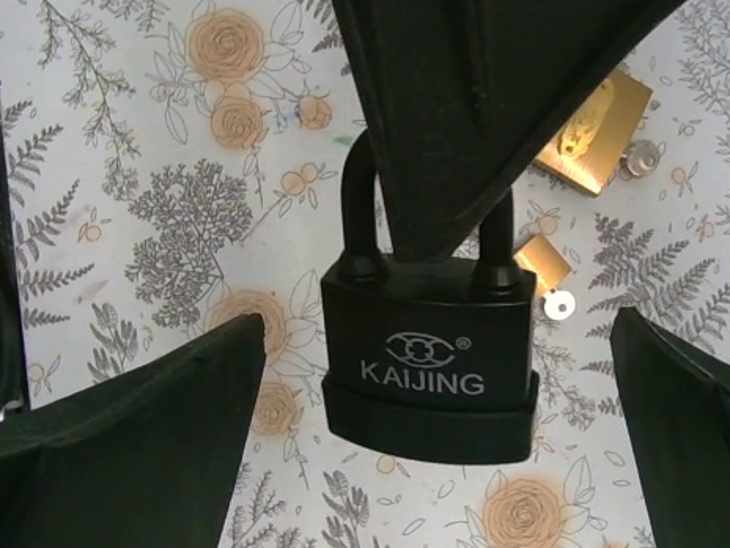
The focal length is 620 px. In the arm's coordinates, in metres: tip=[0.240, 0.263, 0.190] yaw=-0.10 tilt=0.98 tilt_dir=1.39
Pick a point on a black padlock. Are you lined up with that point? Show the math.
Black padlock: pixel (431, 381)
Spot straight below the gripper: (438, 327)
Gap right in the image ~ -0.002 m
Gap up in the image ~ -0.013 m
Image right, in the arm's axes = (cos(yaw), sin(yaw)) = (cos(-0.10), sin(-0.10)) = (0.995, -0.100)
Image up, in the arm's axes = (-sin(yaw), cos(yaw)) = (0.100, 0.995)
Move = gap right * image right + gap up * image up = -0.002 * (0.995, -0.100) + (-0.013) * (0.100, 0.995) = (-0.003, -0.013) m
Goal = tip + move = (0.240, 0.263) + (-0.003, -0.013) = (0.237, 0.250) m
Distance to move = sqrt((-0.003)**2 + (-0.013)**2) = 0.013 m
Lined up (within 0.02 m)? 0.013 < 0.02, so yes
